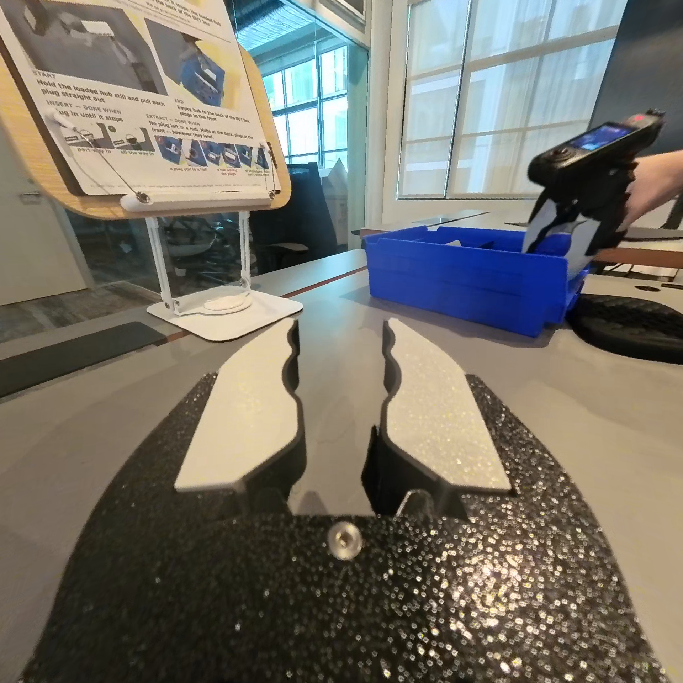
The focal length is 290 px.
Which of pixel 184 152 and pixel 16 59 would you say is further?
pixel 184 152

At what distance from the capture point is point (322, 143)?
4604 millimetres

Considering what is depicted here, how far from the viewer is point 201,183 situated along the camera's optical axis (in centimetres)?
38.1

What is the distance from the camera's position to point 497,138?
338.0 centimetres

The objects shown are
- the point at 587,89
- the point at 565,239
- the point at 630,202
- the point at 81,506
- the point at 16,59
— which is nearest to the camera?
the point at 81,506

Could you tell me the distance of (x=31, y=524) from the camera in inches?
6.52

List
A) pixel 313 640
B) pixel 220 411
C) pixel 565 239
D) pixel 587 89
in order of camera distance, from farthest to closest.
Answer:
pixel 587 89 → pixel 565 239 → pixel 220 411 → pixel 313 640

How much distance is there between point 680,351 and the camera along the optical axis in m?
0.302

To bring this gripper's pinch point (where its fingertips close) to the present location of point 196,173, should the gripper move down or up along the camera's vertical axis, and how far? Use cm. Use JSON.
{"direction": "up", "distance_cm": 21.2}

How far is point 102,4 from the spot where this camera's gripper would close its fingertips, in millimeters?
458

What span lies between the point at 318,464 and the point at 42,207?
12.682 ft

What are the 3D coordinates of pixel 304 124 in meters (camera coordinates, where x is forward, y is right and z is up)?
(4.709, -0.605, 3.563)

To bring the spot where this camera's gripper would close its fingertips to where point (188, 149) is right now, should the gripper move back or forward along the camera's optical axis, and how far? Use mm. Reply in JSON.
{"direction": "forward", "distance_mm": 224}

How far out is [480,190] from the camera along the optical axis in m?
3.668

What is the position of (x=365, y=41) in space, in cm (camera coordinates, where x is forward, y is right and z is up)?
(336.1, 28.2, 351.5)

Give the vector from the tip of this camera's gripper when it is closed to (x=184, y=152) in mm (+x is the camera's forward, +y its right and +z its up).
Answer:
(221, -201, 232)

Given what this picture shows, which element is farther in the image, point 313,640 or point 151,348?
point 151,348

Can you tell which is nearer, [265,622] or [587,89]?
[265,622]

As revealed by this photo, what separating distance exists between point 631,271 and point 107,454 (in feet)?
3.202

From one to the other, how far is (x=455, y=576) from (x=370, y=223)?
470.3cm

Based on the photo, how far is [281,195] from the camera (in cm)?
49.2

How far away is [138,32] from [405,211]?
4.372m

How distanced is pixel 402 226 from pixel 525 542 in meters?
1.042

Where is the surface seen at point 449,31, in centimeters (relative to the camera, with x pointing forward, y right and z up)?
(326.9, 122.8, 353.3)

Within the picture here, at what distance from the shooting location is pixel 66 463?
0.204 metres

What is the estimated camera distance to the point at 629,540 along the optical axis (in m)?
0.154

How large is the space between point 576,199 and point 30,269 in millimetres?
3969
